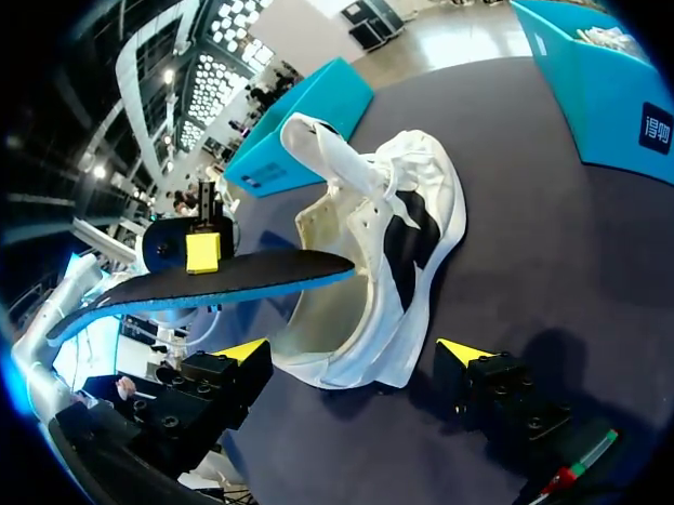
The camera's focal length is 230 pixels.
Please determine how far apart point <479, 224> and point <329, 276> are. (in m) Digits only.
0.167
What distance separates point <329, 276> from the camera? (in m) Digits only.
0.119
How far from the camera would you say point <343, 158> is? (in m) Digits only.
0.126
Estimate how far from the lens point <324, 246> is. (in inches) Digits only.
7.3
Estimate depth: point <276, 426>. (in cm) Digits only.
25.9
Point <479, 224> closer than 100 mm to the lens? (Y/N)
N
